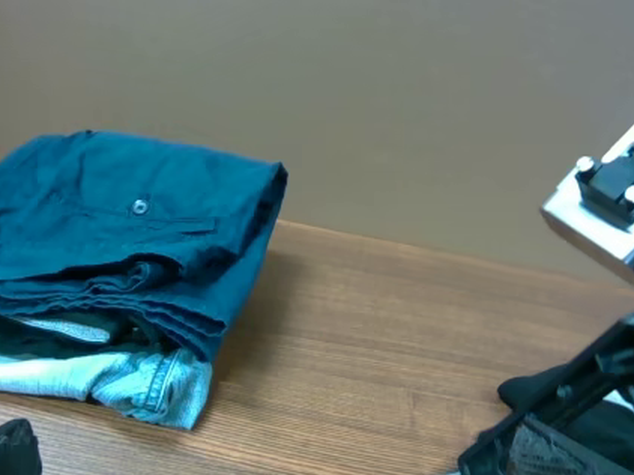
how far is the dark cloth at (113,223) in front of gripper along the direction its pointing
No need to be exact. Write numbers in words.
twelve inches
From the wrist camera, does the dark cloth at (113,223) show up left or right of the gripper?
left
